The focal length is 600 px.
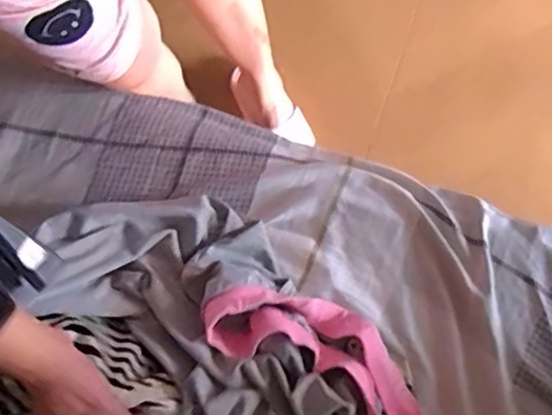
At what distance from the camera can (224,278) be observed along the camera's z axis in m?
0.63

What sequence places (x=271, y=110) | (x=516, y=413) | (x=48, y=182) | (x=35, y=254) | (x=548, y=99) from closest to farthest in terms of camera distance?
(x=35, y=254)
(x=516, y=413)
(x=48, y=182)
(x=271, y=110)
(x=548, y=99)

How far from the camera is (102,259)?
661 mm

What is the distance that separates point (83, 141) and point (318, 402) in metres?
0.42

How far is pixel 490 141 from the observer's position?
1.32 meters

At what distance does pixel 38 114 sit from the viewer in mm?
763

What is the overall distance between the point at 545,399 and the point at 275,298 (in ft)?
1.05

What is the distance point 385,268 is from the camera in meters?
0.69

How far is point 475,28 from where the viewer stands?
133.6cm

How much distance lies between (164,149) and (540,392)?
0.52 metres

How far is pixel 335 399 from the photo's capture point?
580 millimetres

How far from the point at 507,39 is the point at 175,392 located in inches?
43.67

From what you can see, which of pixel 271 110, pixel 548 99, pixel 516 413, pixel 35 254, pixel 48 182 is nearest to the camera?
pixel 35 254

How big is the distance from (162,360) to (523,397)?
1.275 ft

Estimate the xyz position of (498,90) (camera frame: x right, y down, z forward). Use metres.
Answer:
(0.509, -0.266, 1.326)

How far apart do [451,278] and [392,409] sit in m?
0.16

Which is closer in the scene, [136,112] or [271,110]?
[136,112]

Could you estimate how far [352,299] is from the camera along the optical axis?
683 mm

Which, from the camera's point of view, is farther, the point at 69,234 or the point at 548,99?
the point at 548,99

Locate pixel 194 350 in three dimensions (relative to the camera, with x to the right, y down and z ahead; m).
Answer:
(-0.077, 0.141, 0.607)

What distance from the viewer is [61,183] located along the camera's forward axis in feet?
2.42

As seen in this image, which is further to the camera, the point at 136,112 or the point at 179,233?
the point at 136,112

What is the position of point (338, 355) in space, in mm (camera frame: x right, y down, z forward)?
(70, 159, 649)
